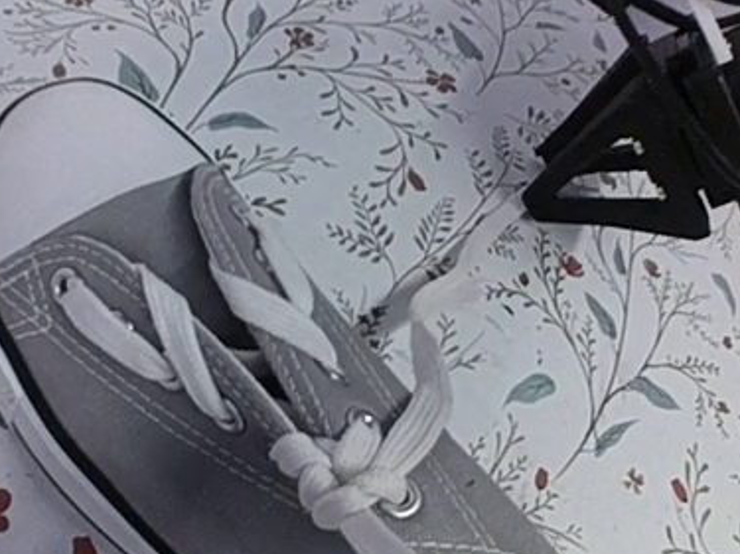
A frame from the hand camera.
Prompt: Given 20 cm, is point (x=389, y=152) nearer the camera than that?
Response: nope

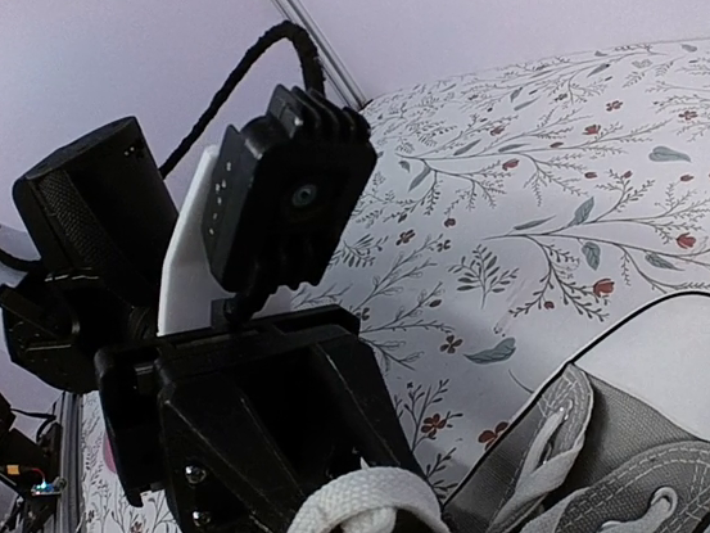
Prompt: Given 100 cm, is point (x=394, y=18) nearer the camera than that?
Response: yep

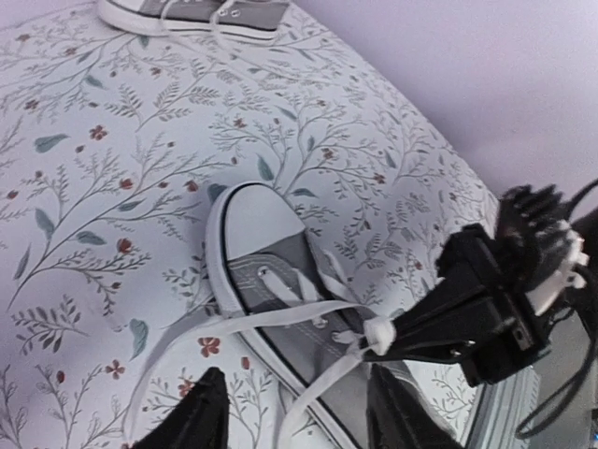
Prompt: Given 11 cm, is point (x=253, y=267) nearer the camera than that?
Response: nope

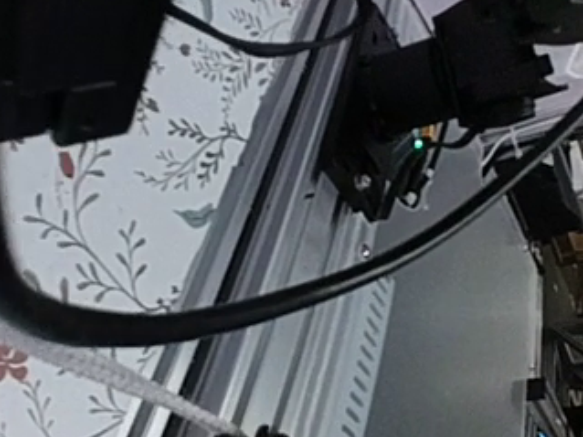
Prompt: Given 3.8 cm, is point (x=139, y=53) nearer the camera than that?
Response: nope

